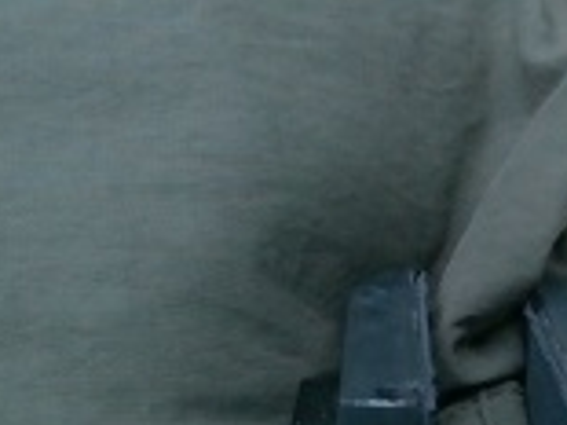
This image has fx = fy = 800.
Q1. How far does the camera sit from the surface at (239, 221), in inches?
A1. 3.1

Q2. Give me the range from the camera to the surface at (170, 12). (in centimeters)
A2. 8.4

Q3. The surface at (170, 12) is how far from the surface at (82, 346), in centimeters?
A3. 3.4

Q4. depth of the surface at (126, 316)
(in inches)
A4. 3.0

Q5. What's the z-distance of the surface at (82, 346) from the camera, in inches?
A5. 2.9

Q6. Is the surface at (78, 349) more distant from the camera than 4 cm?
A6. Yes

